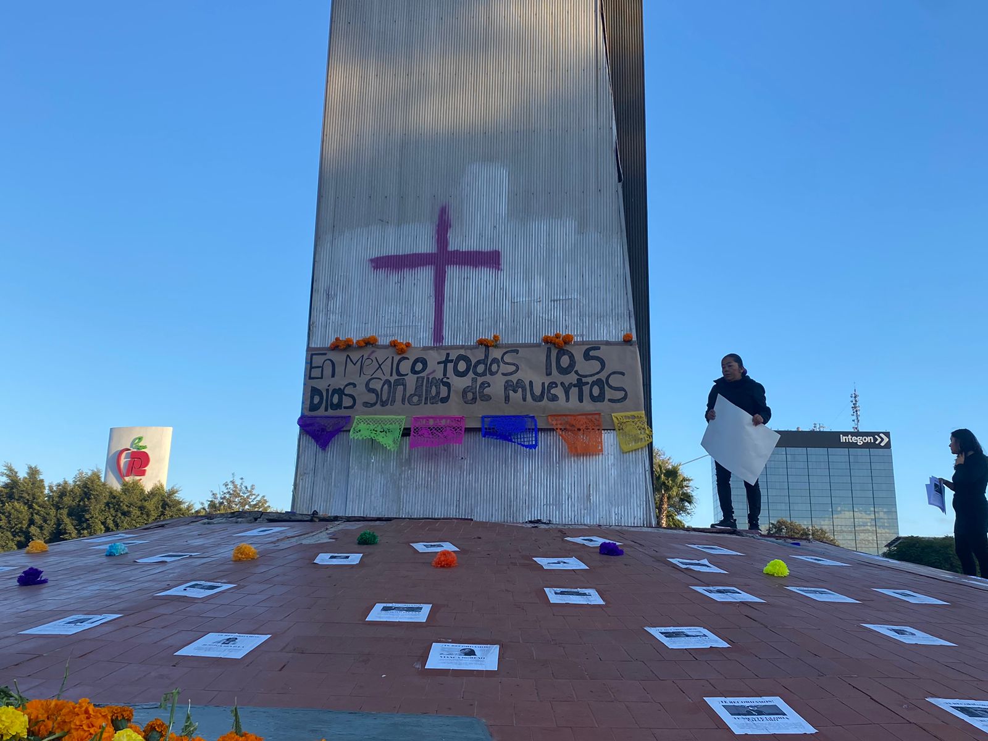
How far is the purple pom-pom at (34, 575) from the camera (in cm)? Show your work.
Edge pixels: (17, 582), (47, 579)
Real size ≈ 25.4 cm
Size in pixels = √((47 − 17)² + (582 − 579)²) = 30 px
Focal length ≈ 730 px
Distance = focal length × real size ÷ size in pixels = 730 × 25.4 ÷ 30 = 618.1 cm
